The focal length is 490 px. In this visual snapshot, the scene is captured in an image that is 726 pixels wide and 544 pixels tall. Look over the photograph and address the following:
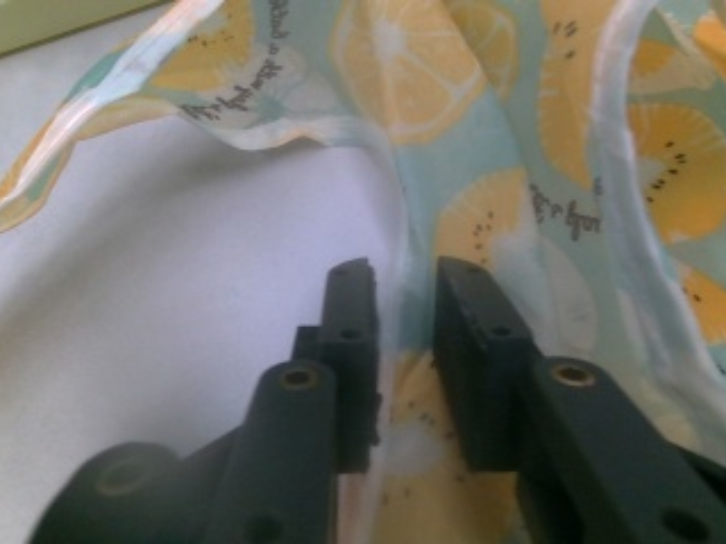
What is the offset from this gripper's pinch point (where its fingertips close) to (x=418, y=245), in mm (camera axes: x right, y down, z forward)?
(4, -14, -4)

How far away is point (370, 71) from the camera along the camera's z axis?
0.130m

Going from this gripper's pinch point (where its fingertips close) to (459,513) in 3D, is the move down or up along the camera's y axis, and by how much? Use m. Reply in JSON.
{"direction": "down", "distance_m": 0.032}

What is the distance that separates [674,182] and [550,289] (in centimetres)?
4.1

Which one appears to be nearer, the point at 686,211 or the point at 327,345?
the point at 327,345

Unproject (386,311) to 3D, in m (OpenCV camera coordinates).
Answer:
(0.005, 0.008, 0.099)

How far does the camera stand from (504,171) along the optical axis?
11.7cm

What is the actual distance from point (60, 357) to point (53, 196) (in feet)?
0.169

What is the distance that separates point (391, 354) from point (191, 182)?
0.265ft

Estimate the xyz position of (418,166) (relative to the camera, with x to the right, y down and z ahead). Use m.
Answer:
(0.014, -0.026, 0.120)

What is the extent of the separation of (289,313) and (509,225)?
0.054 metres

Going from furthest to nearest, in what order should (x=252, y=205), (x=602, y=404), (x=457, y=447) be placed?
(x=252, y=205), (x=457, y=447), (x=602, y=404)

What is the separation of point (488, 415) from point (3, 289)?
4.84 inches

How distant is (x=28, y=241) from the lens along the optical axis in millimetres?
132

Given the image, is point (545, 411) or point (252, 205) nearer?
point (545, 411)

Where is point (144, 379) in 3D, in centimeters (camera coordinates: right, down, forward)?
(-4.9, 2.4, 11.0)

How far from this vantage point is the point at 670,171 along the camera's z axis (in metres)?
0.112

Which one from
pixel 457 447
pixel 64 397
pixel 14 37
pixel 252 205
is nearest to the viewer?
pixel 457 447

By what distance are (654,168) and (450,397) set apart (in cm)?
7.4

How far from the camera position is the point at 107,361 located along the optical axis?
113 millimetres

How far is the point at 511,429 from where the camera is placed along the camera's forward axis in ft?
0.246

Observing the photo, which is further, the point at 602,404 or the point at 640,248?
the point at 640,248

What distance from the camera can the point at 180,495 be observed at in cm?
5.6

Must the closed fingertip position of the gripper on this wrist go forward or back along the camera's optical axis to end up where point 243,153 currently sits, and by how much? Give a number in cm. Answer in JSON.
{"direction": "forward", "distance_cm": 2.3}

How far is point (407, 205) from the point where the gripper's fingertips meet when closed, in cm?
2.5

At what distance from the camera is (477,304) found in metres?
0.083

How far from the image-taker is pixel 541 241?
107mm
